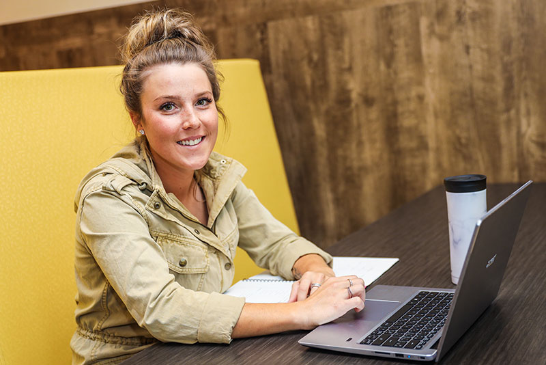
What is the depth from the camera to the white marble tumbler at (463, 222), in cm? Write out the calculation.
Edge pixels: (449, 176), (456, 284)
Actual size parallel to the image plane ~ 18.5 cm
Size in pixels = sqrt((456 - 449)**2 + (284 - 176)**2) = 108 px
Focal length ~ 600 px
Distance = focal length * actual size / size in pixels = 600 * 18.5 / 108 = 102.8 cm
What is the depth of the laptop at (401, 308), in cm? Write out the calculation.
Edge pixels: (298, 342), (531, 183)
Actual size parallel to the image plane ~ 40.5 cm
Size in pixels = sqrt((531 - 298)**2 + (342 - 183)**2) = 282 px
Distance = focal length * actual size / size in pixels = 600 * 40.5 / 282 = 86.2 cm
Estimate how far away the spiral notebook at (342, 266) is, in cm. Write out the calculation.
Edge pixels: (225, 293), (399, 259)
Actual size parallel to the image plane ~ 37.0 cm
Size in pixels = sqrt((399 - 225)**2 + (293 - 259)**2) = 177 px
Distance = focal length * actual size / size in pixels = 600 * 37.0 / 177 = 125.4 cm
